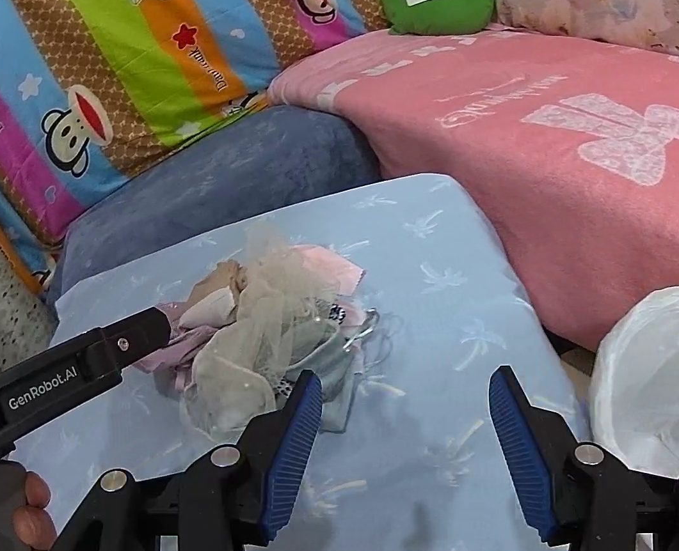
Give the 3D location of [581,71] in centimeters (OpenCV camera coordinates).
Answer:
(43.6, -39.5, 57.0)

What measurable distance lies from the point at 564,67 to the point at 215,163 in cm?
76.0

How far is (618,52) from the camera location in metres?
0.627

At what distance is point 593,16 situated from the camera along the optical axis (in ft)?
2.313

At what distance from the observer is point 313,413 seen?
0.361 feet

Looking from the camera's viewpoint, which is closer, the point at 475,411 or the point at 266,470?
the point at 266,470

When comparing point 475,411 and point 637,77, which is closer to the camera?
point 475,411

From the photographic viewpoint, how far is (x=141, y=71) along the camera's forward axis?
2.613ft

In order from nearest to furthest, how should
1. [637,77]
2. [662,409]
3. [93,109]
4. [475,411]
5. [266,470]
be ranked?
[266,470] < [475,411] < [662,409] < [637,77] < [93,109]

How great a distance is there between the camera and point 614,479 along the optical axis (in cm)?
5.9

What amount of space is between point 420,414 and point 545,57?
2.556ft

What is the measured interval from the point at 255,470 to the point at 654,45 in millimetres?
1103

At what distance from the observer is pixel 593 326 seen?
40.0 centimetres

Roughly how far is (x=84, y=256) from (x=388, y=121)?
64.7 centimetres

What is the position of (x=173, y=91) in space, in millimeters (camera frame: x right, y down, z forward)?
(-445, -467, 880)

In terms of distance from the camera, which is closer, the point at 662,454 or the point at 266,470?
the point at 266,470

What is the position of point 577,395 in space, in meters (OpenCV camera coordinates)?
(0.169, 0.088, 0.239)

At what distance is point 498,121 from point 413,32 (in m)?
0.807

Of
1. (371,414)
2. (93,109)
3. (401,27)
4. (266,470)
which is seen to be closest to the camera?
(266,470)

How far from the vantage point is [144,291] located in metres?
0.518

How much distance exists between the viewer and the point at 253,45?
932 mm

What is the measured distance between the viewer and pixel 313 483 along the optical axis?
10.02 inches

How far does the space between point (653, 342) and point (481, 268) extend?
178 mm
